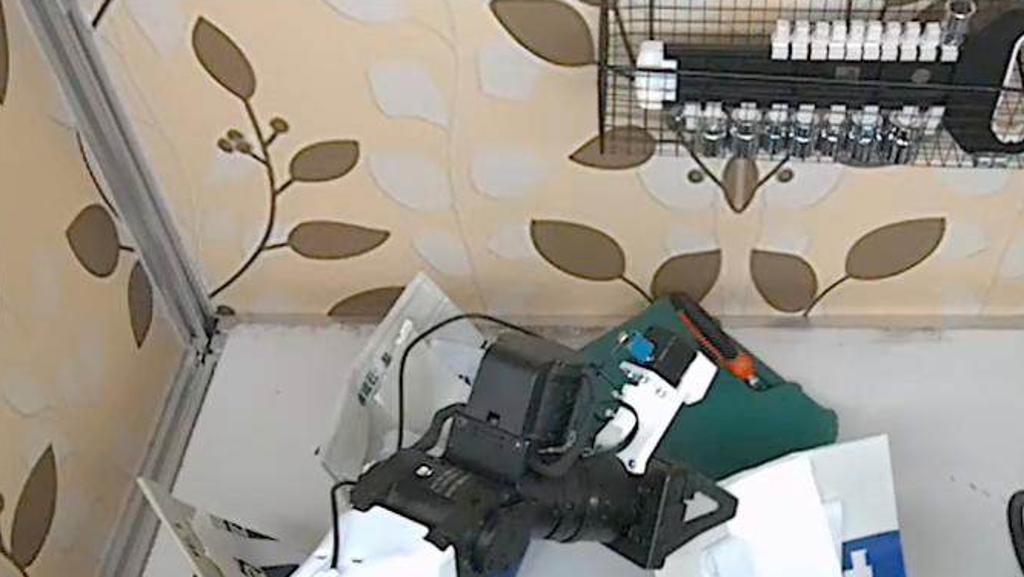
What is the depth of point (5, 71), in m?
0.936
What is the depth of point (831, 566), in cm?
81.9
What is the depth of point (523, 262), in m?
1.202
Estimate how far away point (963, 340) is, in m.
1.231
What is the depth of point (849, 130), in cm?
89.3
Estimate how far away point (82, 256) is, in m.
1.049
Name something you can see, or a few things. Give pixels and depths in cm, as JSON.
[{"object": "black socket tool set", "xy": [980, 79], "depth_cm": 85.3}]
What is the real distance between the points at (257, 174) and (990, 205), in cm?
73.4
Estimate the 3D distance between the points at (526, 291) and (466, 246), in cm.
8.3
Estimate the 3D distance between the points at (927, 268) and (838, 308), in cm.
11.4
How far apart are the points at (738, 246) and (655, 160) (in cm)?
14.0
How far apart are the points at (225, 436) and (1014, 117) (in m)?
0.812
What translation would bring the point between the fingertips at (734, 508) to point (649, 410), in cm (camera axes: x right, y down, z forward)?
-5.8, -6.7, -7.2
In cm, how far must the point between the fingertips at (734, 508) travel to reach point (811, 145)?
30.8
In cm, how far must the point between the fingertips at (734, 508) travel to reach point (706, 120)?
31.0
